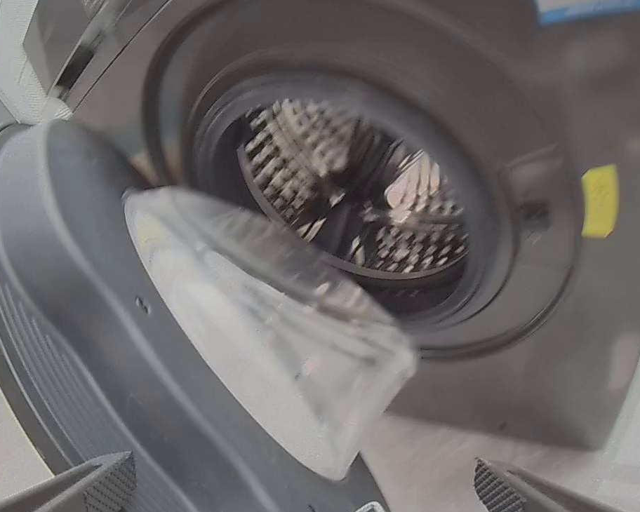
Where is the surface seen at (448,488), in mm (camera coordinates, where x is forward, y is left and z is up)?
(509, -215, -373)

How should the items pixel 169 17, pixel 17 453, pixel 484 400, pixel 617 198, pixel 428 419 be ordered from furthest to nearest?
pixel 17 453, pixel 428 419, pixel 484 400, pixel 169 17, pixel 617 198

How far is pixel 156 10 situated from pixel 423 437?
0.699m

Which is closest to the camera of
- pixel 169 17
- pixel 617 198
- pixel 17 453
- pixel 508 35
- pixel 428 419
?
pixel 508 35

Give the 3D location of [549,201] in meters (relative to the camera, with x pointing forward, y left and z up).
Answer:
(0.222, -0.153, 0.038)

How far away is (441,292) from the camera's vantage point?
39.3cm

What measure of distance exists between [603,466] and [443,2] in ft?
2.049

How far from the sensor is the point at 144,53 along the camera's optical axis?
0.889ft

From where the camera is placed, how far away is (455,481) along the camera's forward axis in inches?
20.21

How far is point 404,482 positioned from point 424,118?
579 millimetres

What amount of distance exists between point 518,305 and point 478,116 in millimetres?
179

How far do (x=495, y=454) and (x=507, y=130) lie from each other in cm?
53.1

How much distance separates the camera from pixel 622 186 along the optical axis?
0.186m

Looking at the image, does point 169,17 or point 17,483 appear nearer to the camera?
point 169,17

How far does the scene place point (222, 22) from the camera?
22.5 centimetres

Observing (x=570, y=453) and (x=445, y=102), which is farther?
(x=570, y=453)

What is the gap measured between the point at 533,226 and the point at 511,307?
97mm

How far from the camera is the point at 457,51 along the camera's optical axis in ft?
0.600

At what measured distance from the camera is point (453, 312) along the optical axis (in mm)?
347

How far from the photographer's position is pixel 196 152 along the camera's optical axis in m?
0.347

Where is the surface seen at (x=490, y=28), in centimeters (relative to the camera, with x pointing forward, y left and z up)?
(16.5, -9.0, 11.9)

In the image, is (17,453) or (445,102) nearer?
(445,102)

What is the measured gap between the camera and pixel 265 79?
9.97 inches
